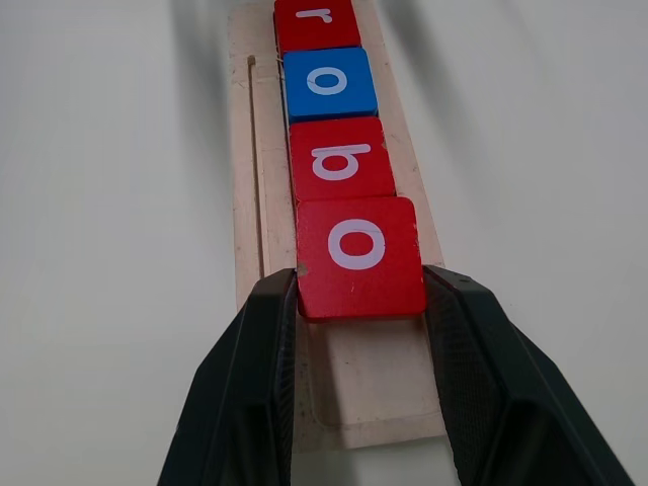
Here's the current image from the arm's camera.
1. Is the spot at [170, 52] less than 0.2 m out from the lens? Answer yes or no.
yes
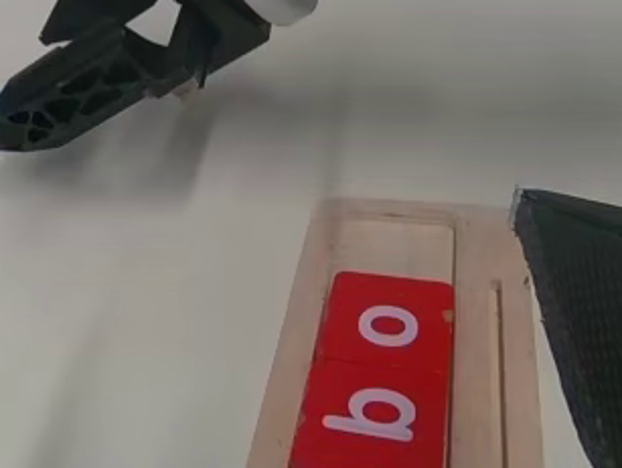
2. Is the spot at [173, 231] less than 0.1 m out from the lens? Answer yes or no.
no
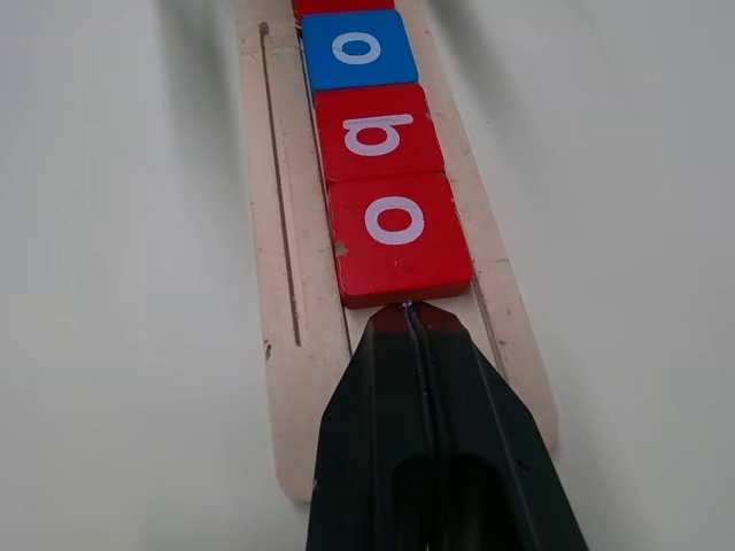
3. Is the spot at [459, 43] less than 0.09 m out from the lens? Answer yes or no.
no
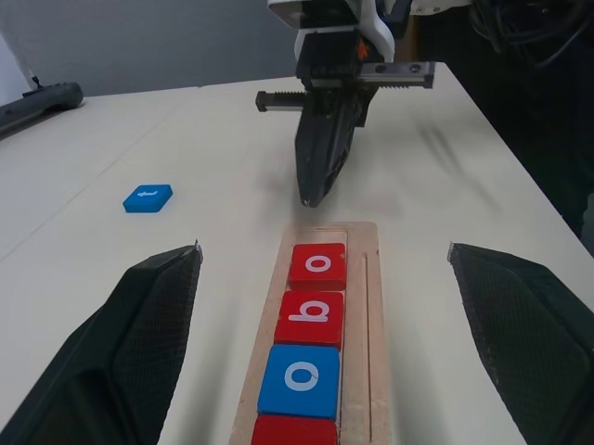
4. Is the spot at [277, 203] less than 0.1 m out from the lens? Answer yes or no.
no
